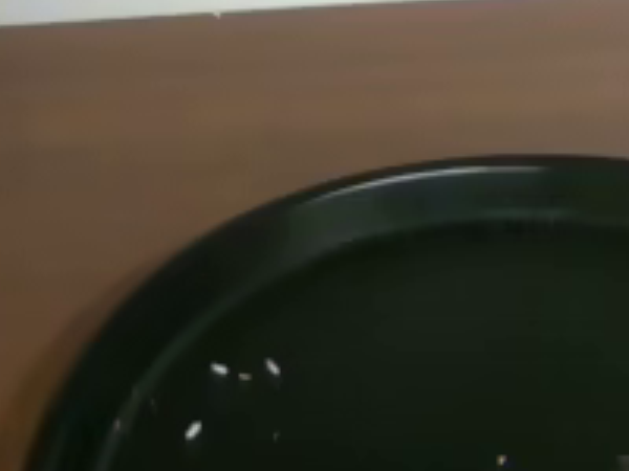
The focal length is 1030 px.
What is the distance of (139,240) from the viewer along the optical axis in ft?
1.37

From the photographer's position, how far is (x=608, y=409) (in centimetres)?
35.3

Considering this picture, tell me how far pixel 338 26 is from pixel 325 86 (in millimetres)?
76

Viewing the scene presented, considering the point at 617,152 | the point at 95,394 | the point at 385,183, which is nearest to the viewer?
the point at 95,394

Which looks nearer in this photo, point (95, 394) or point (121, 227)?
point (95, 394)

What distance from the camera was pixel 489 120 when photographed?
51.5cm

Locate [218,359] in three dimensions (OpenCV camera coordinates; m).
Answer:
(-0.034, 0.042, 0.356)

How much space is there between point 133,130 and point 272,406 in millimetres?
202

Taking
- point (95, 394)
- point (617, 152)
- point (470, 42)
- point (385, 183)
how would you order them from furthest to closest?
point (470, 42) > point (617, 152) > point (385, 183) > point (95, 394)

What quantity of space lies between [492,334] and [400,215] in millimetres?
67

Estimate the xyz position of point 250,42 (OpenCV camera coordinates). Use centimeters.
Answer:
(-3.8, -11.1, 58.3)

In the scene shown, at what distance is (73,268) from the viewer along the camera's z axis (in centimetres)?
40.1

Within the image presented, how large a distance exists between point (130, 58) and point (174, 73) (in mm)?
32

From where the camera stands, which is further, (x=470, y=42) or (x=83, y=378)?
(x=470, y=42)

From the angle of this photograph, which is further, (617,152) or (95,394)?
(617,152)

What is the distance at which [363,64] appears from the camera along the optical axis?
1.850 ft

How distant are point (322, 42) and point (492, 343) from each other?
0.859 ft

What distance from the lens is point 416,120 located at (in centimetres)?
51.3

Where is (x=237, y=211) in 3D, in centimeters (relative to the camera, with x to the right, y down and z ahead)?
(-3.4, -1.0, 43.9)

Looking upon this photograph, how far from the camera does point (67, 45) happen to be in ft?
1.88

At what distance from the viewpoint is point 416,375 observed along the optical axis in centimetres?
35.9

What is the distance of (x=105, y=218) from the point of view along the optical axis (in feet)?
1.41

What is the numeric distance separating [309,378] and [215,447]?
1.77 inches
